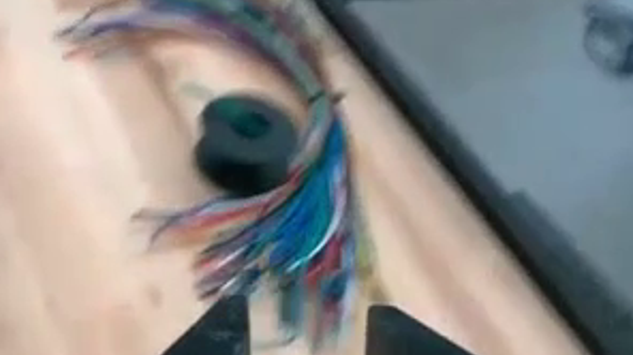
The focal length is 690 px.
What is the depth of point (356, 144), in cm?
53.1
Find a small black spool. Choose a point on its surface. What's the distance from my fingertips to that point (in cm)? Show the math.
Where the fingertips would meet: pixel (314, 329), depth ≈ 10.9 cm
Small black spool: pixel (246, 146), depth ≈ 44.4 cm
Forward = object depth − fingertip depth = 44.4 − 10.9 = 33.5 cm
Right of the fingertips ≈ -1.1 cm
Down from the fingertips ≈ -6.0 cm
Straight-line distance = √(forward² + right² + down²) = √(33.5² + (-1.1)² + (-6.0)²) = 34.1 cm
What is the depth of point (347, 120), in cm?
54.5
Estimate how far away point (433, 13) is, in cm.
222.4
